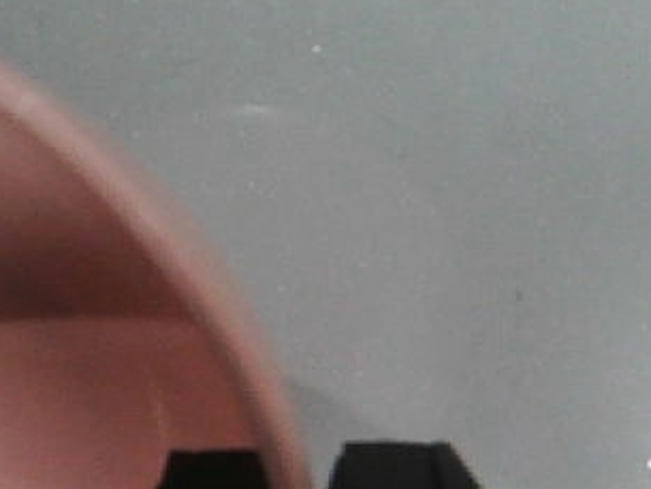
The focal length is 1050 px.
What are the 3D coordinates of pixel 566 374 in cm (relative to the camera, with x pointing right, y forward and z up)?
(4.5, 20.0, -2.5)

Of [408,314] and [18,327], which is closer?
[18,327]

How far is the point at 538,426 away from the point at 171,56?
4.01 inches

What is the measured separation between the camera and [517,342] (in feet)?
0.661

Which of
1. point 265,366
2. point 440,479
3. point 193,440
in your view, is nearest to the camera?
point 440,479

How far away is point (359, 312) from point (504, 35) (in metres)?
0.060

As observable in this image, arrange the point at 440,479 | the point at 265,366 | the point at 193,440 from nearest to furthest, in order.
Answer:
the point at 440,479 < the point at 193,440 < the point at 265,366

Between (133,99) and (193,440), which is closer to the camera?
(193,440)

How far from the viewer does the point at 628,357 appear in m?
0.199

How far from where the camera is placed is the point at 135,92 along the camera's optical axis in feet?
0.693

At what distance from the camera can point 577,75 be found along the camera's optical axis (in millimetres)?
198

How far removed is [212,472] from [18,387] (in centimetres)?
6.3

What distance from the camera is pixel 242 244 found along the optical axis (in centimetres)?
20.9

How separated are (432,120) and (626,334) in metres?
0.054

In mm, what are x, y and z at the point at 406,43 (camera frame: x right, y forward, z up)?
(16, 202, 38)

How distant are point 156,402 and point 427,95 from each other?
0.082m

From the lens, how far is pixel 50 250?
149mm

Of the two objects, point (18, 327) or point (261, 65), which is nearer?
point (18, 327)

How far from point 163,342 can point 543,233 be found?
81 millimetres

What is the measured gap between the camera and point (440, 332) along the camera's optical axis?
0.668 ft

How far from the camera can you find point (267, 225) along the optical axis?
20.8 centimetres

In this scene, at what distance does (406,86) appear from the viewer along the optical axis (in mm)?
202

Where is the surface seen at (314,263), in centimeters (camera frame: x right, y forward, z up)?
(-0.2, 20.7, -0.4)
